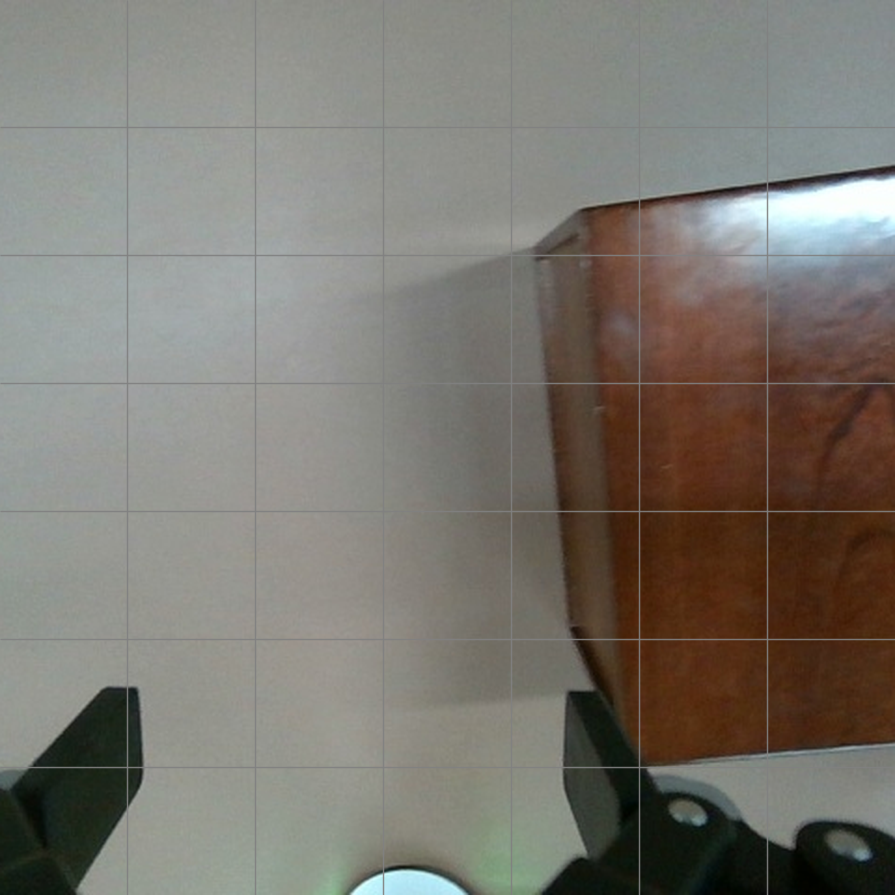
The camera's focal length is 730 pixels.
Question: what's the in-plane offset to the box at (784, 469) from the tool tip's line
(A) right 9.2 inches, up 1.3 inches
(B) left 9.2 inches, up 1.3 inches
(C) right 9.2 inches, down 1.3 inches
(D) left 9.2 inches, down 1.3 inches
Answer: A

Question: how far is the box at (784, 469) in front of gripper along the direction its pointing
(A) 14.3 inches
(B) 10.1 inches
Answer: B

